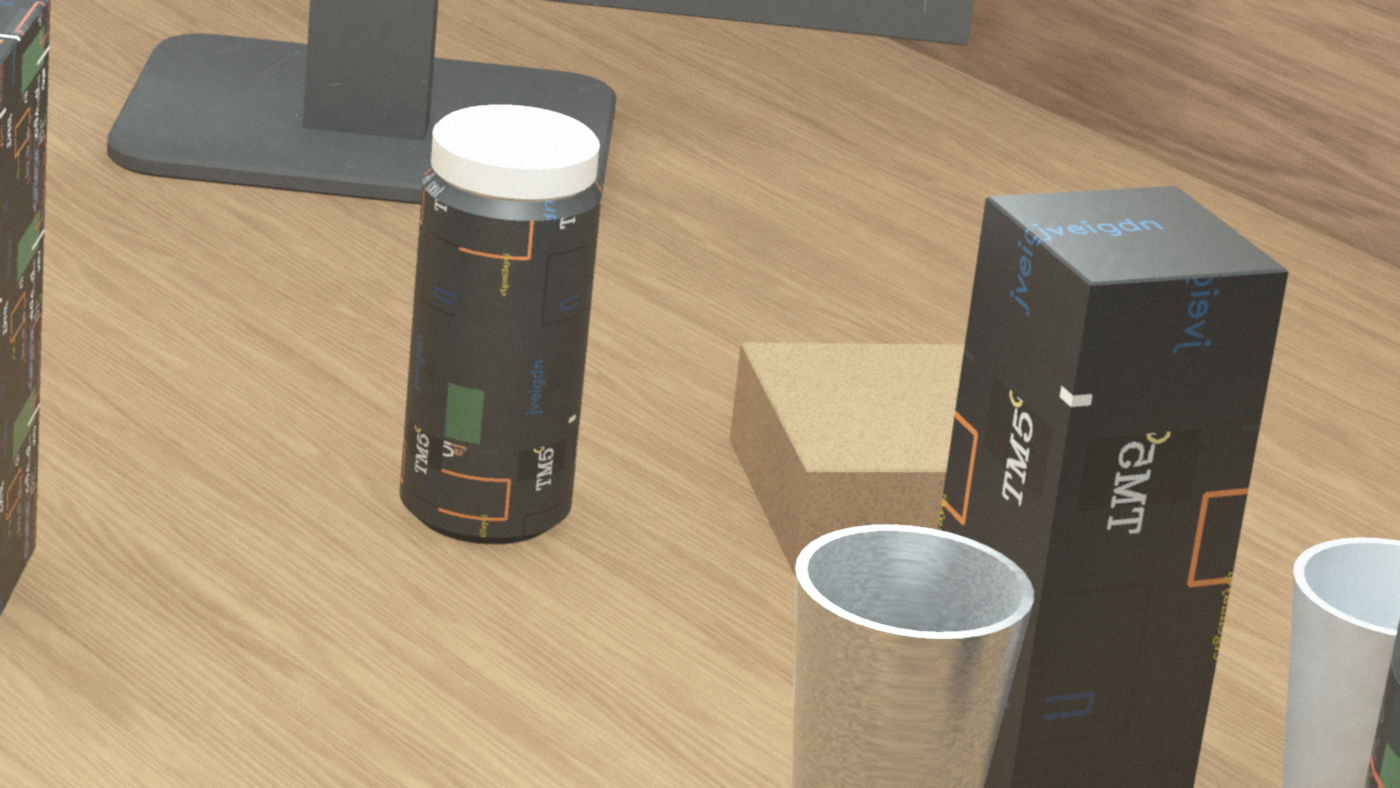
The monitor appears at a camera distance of 1.59 meters.
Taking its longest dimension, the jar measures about 0.15 meters.
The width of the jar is 0.06 meters.
